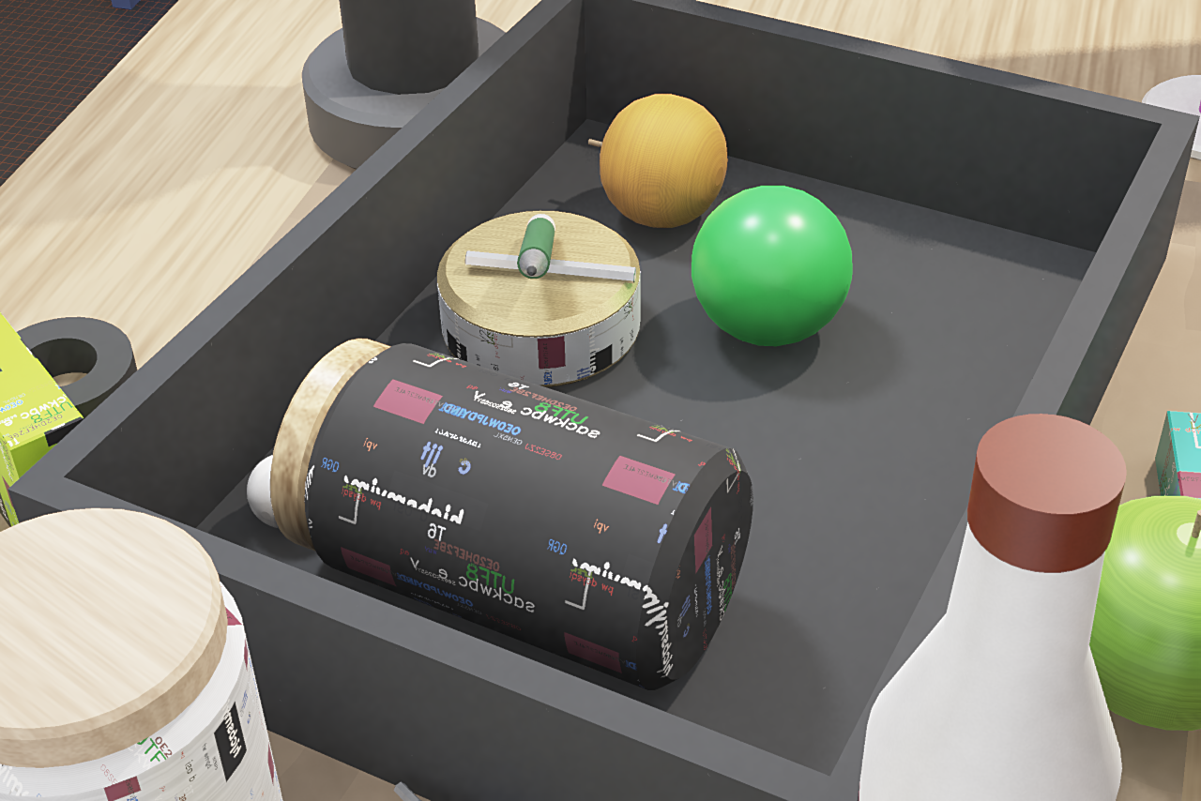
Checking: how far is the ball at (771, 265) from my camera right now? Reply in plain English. Measured from the camera, the ball at (771, 265) is 70.4 centimeters away.
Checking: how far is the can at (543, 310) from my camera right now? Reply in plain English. Measured from the camera, the can at (543, 310) is 71.5 centimeters away.
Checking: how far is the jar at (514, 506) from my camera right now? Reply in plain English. Measured from the camera, the jar at (514, 506) is 57.3 centimeters away.
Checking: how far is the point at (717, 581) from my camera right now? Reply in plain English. Measured from the camera, the point at (717, 581) is 60.4 centimeters away.
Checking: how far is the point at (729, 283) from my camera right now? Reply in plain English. Measured from the camera, the point at (729, 283) is 71.2 centimeters away.
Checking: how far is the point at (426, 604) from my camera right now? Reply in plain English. Measured from the camera, the point at (426, 604) is 61.9 centimeters away.
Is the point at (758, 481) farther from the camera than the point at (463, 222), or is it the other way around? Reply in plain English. Comparing how far the point at (758, 481) and the point at (463, 222) are from the camera, the farther is the point at (463, 222).
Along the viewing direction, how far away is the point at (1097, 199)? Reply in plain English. In camera coordinates, the point at (1097, 199) has a depth of 77.9 centimeters.
